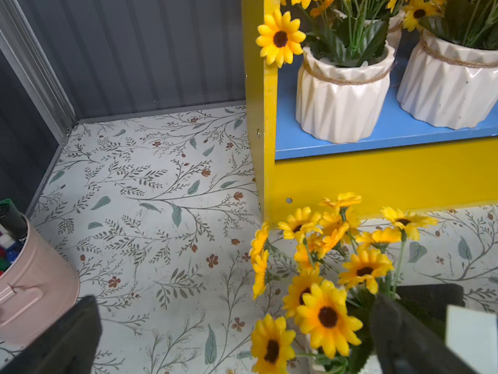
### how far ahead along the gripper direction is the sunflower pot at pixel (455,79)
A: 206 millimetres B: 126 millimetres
A

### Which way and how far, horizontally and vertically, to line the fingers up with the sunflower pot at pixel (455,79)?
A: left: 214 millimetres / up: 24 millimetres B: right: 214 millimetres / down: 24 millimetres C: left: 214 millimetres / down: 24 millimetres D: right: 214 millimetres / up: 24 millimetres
D

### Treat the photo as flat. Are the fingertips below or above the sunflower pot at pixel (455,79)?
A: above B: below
B

